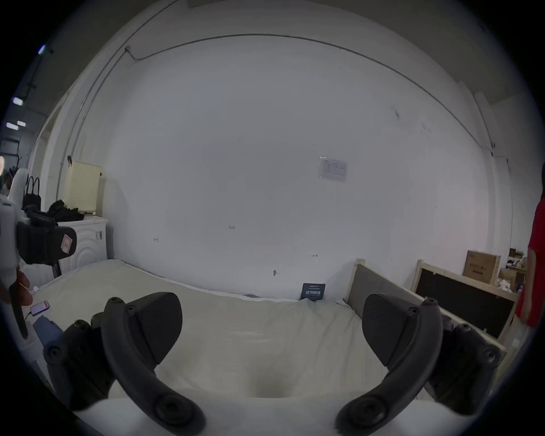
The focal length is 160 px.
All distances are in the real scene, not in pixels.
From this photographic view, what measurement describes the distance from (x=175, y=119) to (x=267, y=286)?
158.3cm

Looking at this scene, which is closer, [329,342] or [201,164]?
[329,342]

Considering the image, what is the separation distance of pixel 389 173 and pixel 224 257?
1.51 meters

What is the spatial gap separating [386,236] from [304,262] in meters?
0.75

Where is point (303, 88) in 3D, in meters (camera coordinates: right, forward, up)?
(0.268, 1.075, 1.115)

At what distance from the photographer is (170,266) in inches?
42.63

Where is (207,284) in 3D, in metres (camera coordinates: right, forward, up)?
(-0.498, 1.094, -0.503)

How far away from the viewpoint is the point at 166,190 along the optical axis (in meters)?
1.08

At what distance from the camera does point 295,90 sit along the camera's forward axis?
3.526 ft

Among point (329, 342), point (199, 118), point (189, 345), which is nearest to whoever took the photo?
point (189, 345)

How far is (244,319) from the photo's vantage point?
0.74 meters

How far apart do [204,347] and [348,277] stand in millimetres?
1095

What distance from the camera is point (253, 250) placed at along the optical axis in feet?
3.64

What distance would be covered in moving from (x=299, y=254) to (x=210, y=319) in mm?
725

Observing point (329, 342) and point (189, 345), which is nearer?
point (189, 345)

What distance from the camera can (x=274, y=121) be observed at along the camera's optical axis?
3.564ft

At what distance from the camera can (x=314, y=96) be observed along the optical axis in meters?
1.08

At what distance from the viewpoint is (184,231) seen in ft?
3.57

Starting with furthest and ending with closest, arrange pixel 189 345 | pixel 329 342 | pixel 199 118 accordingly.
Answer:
pixel 199 118 > pixel 329 342 > pixel 189 345

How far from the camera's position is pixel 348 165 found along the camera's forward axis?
111.6 cm

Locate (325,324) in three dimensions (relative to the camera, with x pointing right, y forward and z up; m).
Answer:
(0.295, 0.751, -0.595)

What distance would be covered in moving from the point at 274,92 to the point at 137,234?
5.514 ft

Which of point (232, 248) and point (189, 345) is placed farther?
point (232, 248)
